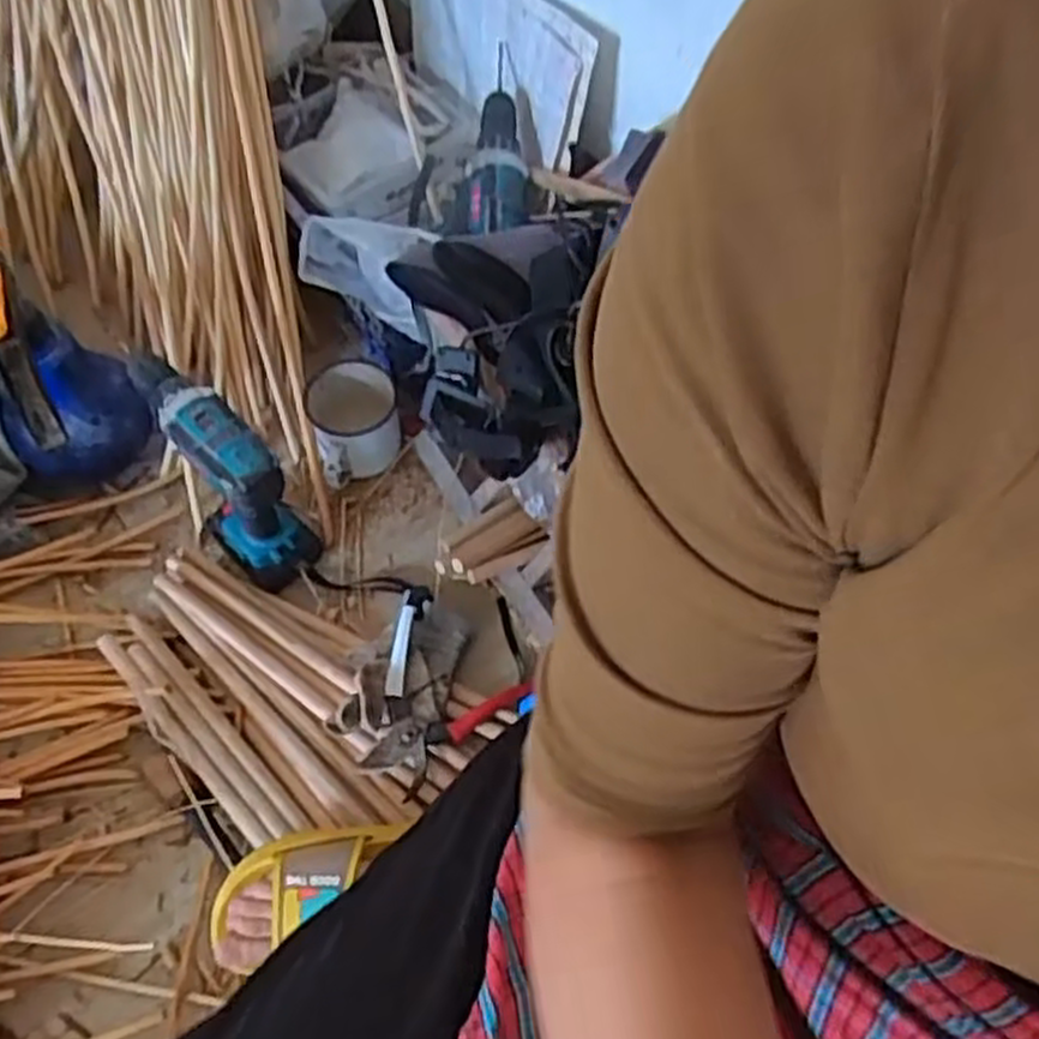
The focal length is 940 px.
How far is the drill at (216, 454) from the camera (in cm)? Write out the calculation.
Edge pixels: (151, 352), (281, 590)
True span ≈ 25.5 cm
Apparent span = √((281 - 151)² + (590 - 352)²) = 271 px
Depth = focal length · true span / apparent span = 940 · 25.5 / 271 = 88.5 cm
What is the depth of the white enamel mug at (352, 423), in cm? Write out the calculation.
Edge pixels: (338, 361), (373, 477)
True span ≈ 13.0 cm
Apparent span = √((373 - 338)² + (477 - 361)²) = 121 px
Depth = focal length · true span / apparent span = 940 · 13.0 / 121 = 101.0 cm
